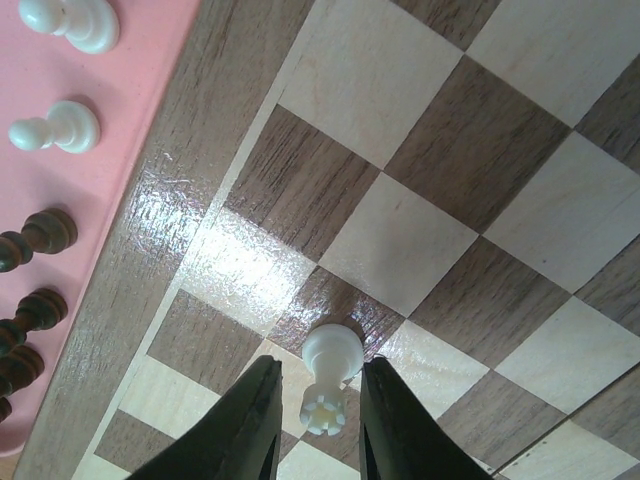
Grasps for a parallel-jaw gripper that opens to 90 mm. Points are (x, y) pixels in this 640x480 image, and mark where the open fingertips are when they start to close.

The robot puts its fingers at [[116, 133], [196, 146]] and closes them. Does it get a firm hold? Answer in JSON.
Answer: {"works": false, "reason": "misses"}

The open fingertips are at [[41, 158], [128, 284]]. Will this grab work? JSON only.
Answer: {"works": false, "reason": "misses"}

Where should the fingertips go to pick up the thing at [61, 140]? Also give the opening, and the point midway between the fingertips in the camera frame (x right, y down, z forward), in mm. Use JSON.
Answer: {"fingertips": [[14, 48], [115, 197]], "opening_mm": 48, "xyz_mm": [-76, -34, 117]}

